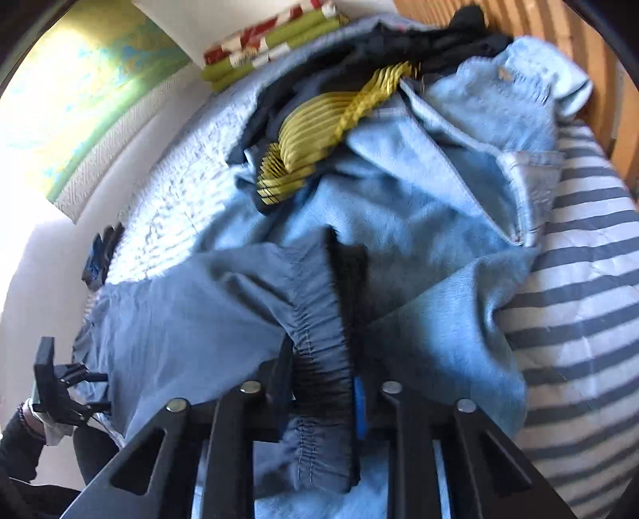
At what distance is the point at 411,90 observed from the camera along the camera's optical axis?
14.3 centimetres

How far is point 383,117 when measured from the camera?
150 millimetres

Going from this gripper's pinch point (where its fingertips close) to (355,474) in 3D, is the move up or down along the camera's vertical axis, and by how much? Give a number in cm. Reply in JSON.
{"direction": "down", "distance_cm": 4.5}

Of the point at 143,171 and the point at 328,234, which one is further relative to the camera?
the point at 143,171

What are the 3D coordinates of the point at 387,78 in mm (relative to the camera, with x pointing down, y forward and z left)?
(-169, 156, -58)

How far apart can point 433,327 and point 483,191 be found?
0.084 metres

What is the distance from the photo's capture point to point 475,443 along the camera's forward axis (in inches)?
1.73

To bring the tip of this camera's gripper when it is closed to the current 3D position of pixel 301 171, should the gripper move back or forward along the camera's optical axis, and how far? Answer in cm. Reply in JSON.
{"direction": "forward", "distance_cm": 4.6}

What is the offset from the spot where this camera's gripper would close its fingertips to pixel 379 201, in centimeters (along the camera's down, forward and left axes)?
(-8.2, 1.8, -3.6)

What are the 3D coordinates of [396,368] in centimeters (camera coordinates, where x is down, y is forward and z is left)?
(4.4, 10.3, -3.5)

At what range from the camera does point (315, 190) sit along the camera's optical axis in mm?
178

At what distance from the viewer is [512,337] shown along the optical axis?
86 mm

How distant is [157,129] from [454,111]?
4.470 ft

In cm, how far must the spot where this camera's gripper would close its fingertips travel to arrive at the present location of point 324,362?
3.1

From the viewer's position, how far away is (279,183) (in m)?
0.179

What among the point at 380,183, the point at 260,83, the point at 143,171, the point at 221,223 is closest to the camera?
the point at 380,183

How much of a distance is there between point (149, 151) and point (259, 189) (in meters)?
1.178

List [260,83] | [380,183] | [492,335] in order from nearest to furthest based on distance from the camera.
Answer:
[492,335]
[380,183]
[260,83]

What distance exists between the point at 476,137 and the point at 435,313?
0.393 ft

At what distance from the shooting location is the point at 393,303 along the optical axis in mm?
119

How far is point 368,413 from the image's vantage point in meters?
0.064

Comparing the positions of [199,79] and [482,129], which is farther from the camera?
[199,79]

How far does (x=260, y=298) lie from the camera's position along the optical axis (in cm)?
14.2

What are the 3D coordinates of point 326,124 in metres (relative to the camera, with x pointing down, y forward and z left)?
(-0.113, 0.162, -0.005)

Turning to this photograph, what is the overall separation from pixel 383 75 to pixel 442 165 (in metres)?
0.124

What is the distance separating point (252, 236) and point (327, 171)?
79mm

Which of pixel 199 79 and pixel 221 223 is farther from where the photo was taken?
pixel 199 79
